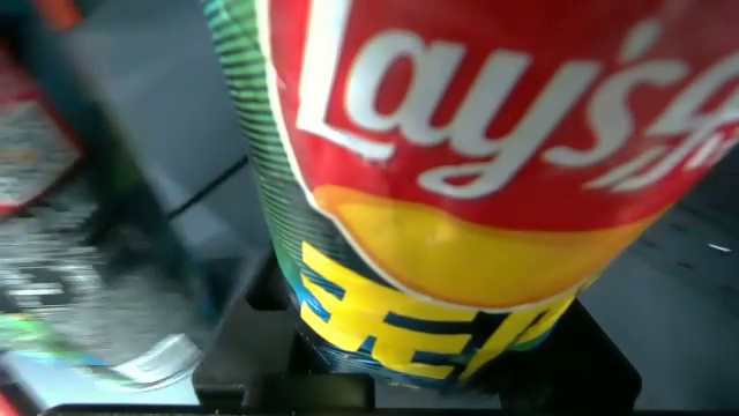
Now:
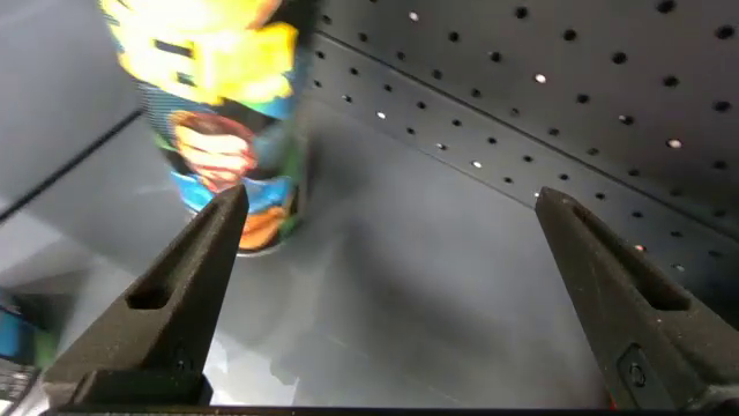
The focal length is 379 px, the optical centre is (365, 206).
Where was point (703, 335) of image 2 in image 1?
on the gripper
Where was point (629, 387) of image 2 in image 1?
on the gripper
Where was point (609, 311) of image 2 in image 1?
on the gripper
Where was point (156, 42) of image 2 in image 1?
moved
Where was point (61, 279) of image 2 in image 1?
[216, 267]
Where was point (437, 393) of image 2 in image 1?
out of view
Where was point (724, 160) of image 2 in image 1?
out of view
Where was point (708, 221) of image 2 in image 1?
out of view
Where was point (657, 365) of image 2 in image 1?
on the gripper
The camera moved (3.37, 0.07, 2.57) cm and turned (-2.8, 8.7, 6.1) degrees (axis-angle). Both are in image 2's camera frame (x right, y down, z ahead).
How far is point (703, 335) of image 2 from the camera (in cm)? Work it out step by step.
In image 1: it moves with the camera, so can't triangulate
Depth by eye ≈ 7.0 cm
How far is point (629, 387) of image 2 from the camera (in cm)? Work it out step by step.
In image 1: it moves with the camera, so can't triangulate
Depth by eye ≈ 7.9 cm
